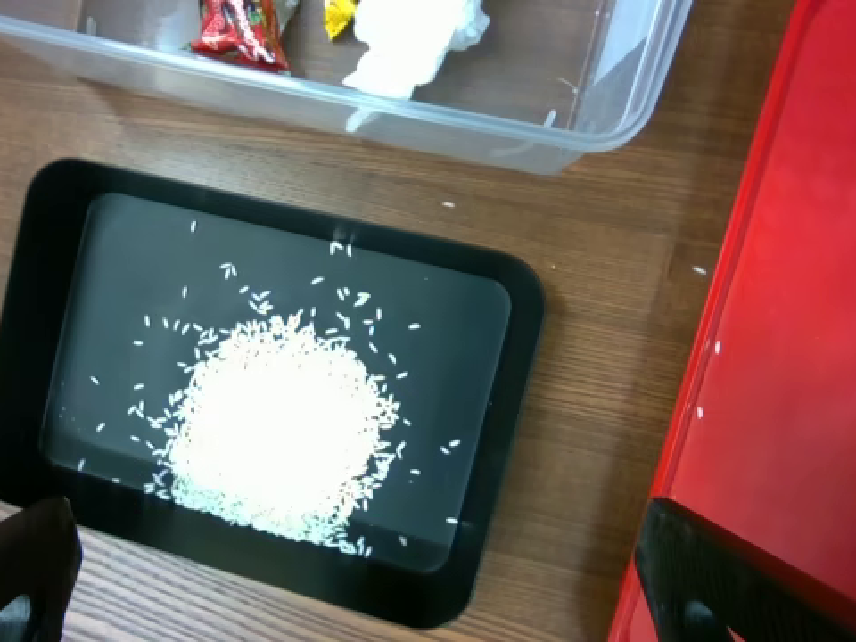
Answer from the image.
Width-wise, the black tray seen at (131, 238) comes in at 19.8 centimeters.
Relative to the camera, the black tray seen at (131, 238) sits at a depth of 33.2 centimeters.
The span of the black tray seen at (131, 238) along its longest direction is 27.9 centimeters.
